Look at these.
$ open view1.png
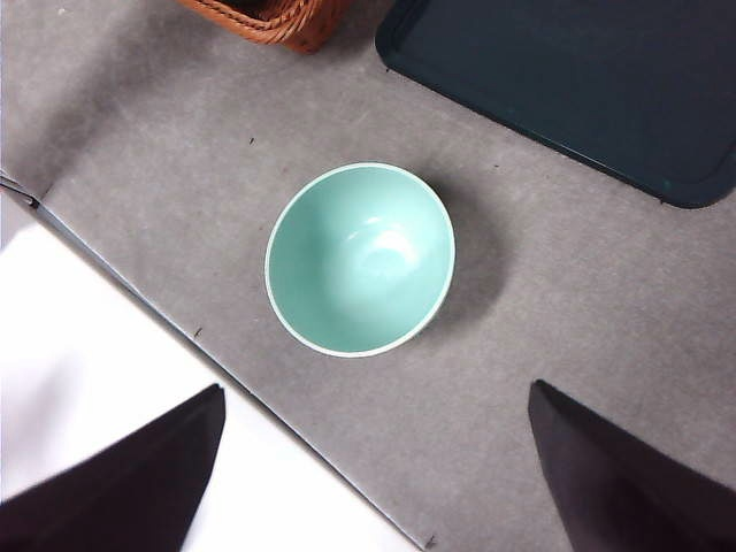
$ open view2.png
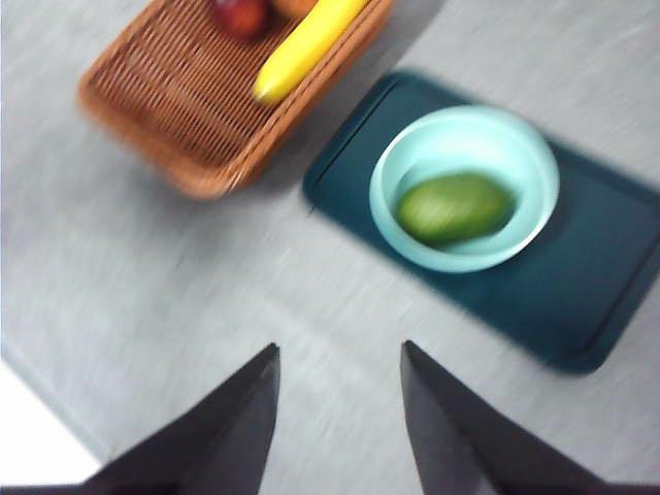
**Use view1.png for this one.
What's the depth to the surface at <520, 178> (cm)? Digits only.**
34.7

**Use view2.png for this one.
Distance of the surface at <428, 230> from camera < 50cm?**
Yes.

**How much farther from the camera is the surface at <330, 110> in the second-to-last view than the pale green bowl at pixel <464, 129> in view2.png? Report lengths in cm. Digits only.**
6.3

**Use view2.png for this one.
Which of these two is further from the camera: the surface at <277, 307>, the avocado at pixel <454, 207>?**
surface at <277, 307>

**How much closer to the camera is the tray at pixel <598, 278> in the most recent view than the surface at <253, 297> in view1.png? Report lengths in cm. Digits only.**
5.1

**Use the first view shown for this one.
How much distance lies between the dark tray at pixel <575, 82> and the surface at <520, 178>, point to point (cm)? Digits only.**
7.4

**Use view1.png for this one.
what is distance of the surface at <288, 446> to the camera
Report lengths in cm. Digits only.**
35.1

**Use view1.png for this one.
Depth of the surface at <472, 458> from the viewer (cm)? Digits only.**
31.5

